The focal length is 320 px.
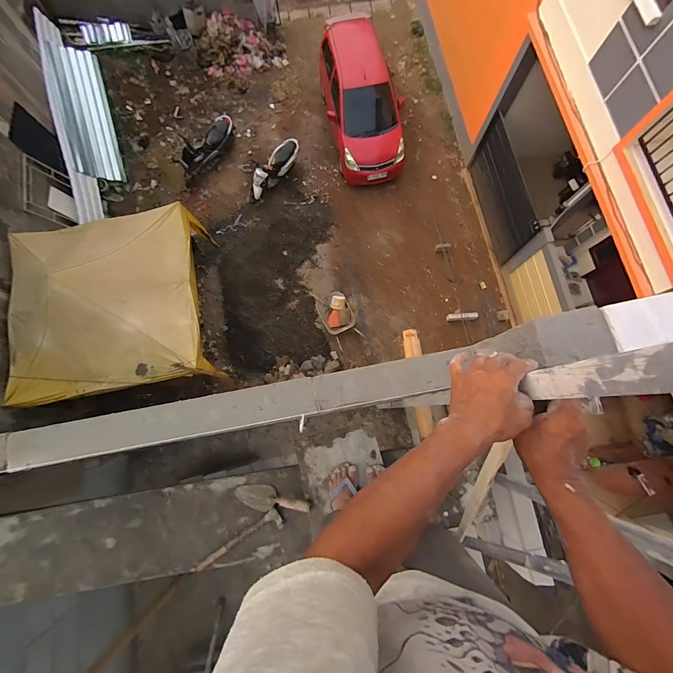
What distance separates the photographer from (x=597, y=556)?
1.075 feet

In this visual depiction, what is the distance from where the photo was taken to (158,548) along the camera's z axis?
1.27 meters

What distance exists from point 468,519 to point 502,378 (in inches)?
25.41

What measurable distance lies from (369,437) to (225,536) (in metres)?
0.67

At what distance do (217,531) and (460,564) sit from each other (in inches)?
38.13

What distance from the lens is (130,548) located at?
1.23 m

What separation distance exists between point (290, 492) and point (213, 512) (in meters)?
0.30

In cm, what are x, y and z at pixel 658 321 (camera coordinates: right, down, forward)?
(45.5, -2.2, 45.9)

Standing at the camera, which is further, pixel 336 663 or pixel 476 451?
pixel 476 451

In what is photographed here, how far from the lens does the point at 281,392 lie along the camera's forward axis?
2.143 feet

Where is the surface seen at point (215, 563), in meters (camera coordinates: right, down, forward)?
(-0.449, 0.840, 1.201)

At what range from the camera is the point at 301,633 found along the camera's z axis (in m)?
0.22

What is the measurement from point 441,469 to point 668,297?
1.461 ft

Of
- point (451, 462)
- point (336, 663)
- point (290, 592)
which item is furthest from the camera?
point (451, 462)

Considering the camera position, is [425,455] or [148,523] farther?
[148,523]

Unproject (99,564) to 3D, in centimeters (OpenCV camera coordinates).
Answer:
(-92.5, 88.8, 126.6)

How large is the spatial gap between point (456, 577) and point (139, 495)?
1.16 meters

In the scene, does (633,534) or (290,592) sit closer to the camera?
(290,592)

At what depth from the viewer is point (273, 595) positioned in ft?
0.88

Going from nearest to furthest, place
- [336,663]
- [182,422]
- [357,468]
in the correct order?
[336,663]
[182,422]
[357,468]

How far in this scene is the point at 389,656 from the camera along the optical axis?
0.930 ft

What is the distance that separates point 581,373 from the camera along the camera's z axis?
0.31 metres

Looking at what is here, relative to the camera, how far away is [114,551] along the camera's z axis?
3.930 feet
